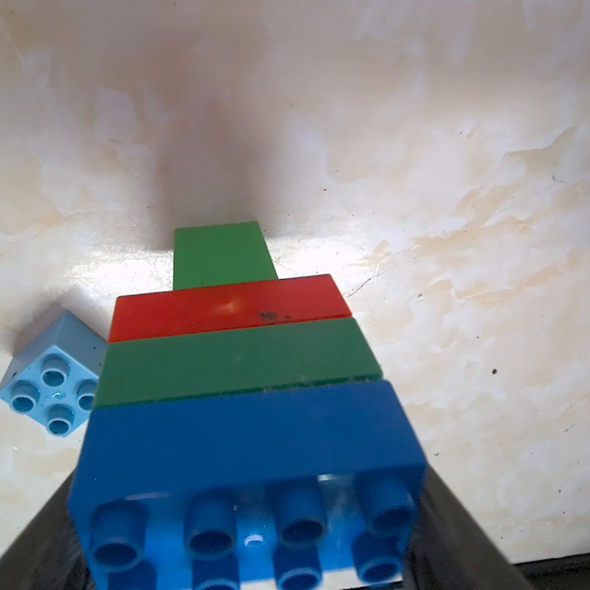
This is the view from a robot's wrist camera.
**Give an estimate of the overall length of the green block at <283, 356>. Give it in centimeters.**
It measures roughly 6.3cm.

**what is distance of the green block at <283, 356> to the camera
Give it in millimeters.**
I'd say 99mm.

